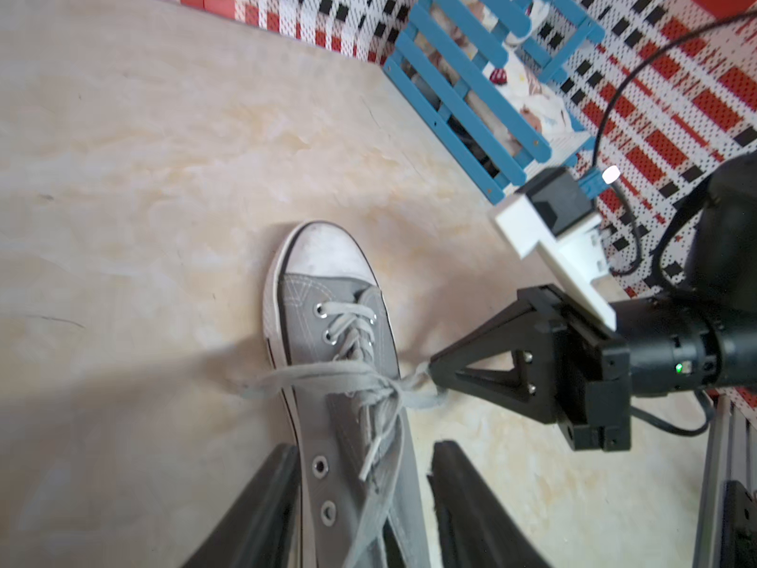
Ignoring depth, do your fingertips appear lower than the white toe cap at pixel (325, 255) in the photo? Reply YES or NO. YES
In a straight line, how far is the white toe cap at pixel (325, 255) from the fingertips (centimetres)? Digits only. 14.0
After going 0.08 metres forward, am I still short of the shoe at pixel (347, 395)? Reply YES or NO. NO
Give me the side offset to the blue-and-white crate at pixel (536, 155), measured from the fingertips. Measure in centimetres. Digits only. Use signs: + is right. 23.0
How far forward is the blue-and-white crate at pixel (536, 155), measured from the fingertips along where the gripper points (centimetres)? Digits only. 38.5
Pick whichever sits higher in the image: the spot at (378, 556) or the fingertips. the fingertips
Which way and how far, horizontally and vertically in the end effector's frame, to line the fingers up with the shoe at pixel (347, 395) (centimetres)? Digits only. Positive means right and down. -0.8, 3.0
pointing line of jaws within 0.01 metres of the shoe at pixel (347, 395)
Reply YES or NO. NO
